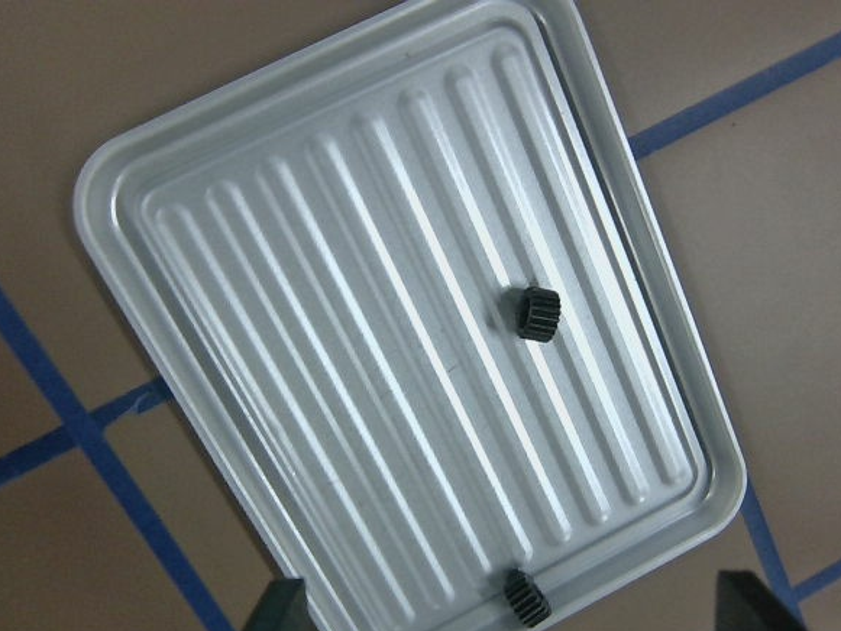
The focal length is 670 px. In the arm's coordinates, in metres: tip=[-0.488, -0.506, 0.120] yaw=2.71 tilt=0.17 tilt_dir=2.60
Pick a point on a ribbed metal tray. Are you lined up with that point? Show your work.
Ribbed metal tray: at (317, 239)
Where the gripper would land: (432, 441)
Error right in the image ≈ -0.043 m
Error up in the image ≈ 0.087 m
Image right, in the arm's axes = (cos(yaw), sin(yaw)) = (cos(2.71), sin(2.71)) = (-0.908, 0.418)
Image up, in the arm's axes = (-sin(yaw), cos(yaw)) = (-0.418, -0.908)
Move = error right * image right + error up * image up = -0.043 * (-0.908, 0.418) + 0.087 * (-0.418, -0.908) = (0.003, -0.097) m
Target = tip + move = (-0.488, -0.506) + (0.003, -0.097) = (-0.485, -0.603) m
Length of the move = sqrt(0.003^2 + (-0.097)^2) = 0.097 m
Lined up (within 0.02 m)? 0.097 >= 0.02, so no
